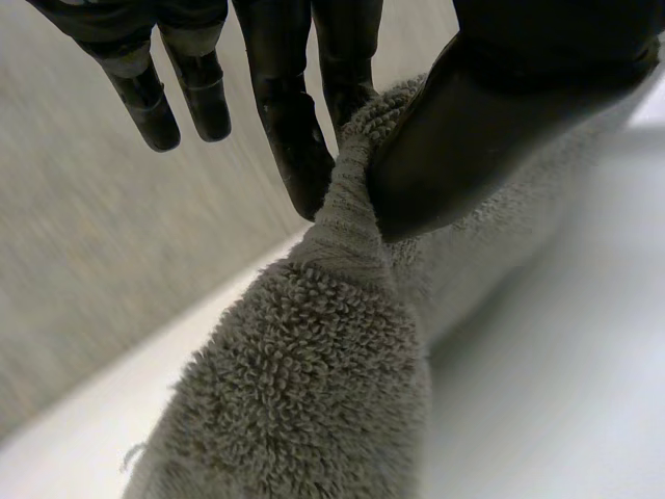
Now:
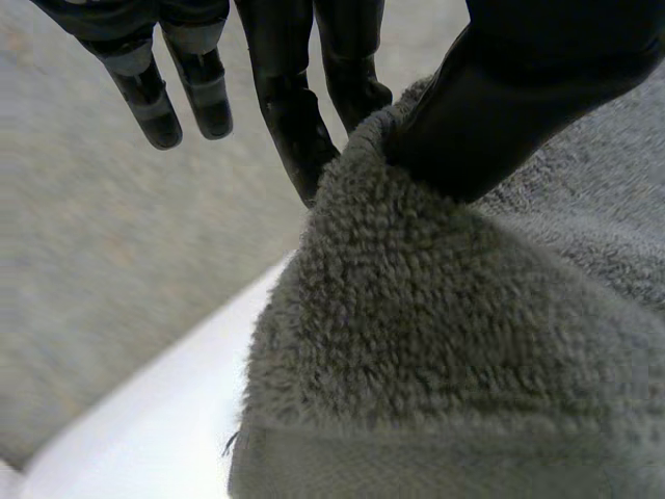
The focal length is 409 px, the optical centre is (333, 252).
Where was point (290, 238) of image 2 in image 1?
[247, 257]
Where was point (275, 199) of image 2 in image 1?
[235, 221]
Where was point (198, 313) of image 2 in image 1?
[157, 323]
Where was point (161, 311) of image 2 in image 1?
[122, 320]
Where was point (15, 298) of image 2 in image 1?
out of view
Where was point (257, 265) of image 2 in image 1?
[215, 281]
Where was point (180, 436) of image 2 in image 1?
[129, 430]
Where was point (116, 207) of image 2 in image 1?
[85, 223]
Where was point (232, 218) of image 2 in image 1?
[193, 237]
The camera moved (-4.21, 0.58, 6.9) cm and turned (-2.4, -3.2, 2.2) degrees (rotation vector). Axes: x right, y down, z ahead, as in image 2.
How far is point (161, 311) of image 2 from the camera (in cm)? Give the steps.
Match in image 1: (122, 320)
Lens distortion: small
Without the rotation = (122, 320) rotated by (2.4, 3.2, -2.2) degrees = (154, 308)
Shift in x = 154 − 161 = -7 px, too small to triangulate
Depth by eye ≈ 57.9 cm
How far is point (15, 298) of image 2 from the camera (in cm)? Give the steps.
Match in image 1: out of view, so can't triangulate
Depth by eye ≈ 49.6 cm
